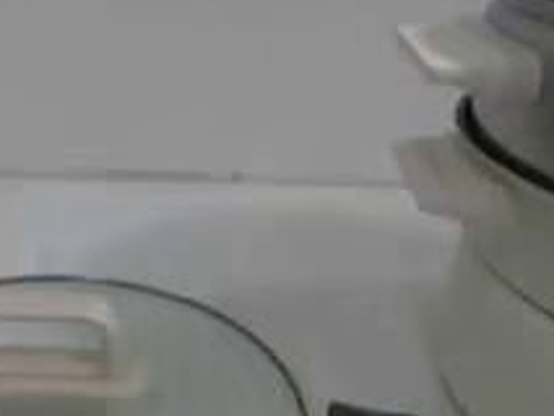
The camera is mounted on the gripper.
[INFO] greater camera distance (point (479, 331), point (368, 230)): Point (368, 230)
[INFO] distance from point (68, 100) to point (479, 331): 41.0 cm
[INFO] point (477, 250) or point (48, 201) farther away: Point (48, 201)
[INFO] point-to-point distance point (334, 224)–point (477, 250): 25.5 cm
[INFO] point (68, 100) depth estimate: 70.5 cm
